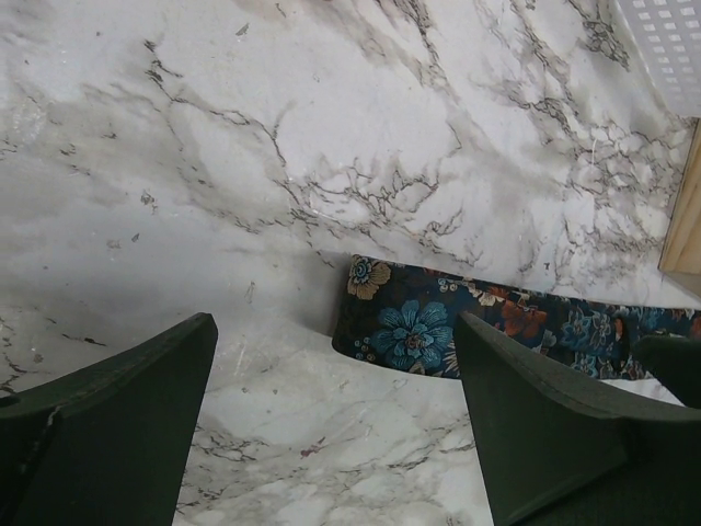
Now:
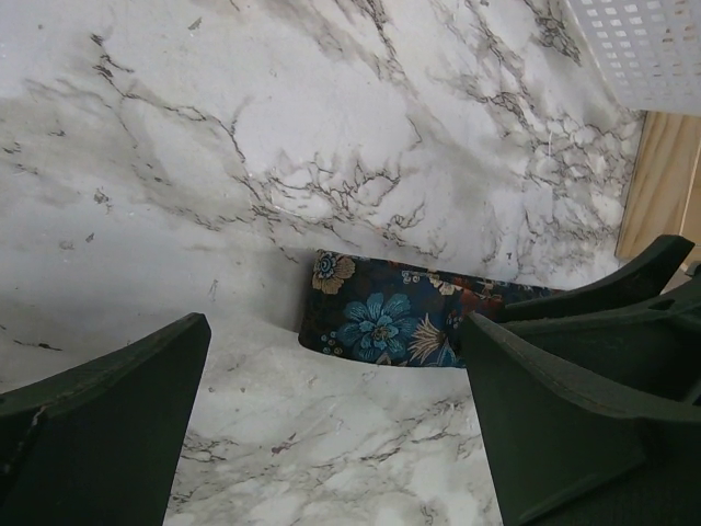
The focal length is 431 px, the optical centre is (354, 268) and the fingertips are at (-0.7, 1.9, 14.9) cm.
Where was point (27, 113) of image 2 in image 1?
[83, 116]
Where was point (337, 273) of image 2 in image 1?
[373, 279]
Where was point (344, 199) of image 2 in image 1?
[381, 205]
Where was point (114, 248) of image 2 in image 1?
[158, 248]
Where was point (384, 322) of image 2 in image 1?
[418, 330]
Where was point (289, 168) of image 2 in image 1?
[329, 172]
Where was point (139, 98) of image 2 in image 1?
[187, 102]
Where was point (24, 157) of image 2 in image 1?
[78, 158]
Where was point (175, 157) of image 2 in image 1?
[219, 160]
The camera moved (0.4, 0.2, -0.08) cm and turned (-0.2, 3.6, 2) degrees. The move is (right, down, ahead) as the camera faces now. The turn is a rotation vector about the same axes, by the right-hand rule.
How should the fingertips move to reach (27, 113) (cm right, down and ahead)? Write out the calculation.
In image 1: (83, 116)
Lens distortion: small
Without the rotation = (83, 116) rotated by (0.2, -3.6, -2) degrees = (38, 118)
Disparity in x = 38 - 27 = 11 px
Pixels from centre = 38 - 354 = -316 px
Depth = (focal length * move right - pixels from centre * move ahead) / disparity = (431 * 0.4 - (-316) * (-0.08)) / 11 = (172.4 - 25.28) / 11 = 147.12 / 11 = 13.4 cm
Right of the camera: about -10.3 cm
Down from the camera: about -4.9 cm
From the fingertips = (right, down, depth) - fingertips = (-10.3, -4.9, 13.4) - (-0.7, 1.9, 14.9) = (-9.6, -6.8, -1.5) cm
Would closing now pinch that exact spot? no
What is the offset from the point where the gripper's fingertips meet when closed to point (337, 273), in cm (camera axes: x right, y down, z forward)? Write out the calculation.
In image 1: (373, 279)
Lens distortion: small
Without the rotation = (373, 279) rotated by (0.2, -3.6, -2) degrees = (346, 277)
Disparity in x = 346 - 337 = 9 px, too small to triangulate
Estimated depth: about 18.4 cm
Right of the camera = (x - centre x) * depth / focal length = (337 - 354) * 18.4 / 431 = -0.7 cm
Down from the camera = (y - centre y) * depth / focal length = (273 - 268) * 18.4 / 431 = 0.2 cm
From the fingertips = (right, down, depth) - fingertips = (-0.7, 0.2, 18.4) - (-0.7, 1.9, 14.9) = (0.0, -1.7, 3.5) cm
Would closing now pinch that exact spot? no
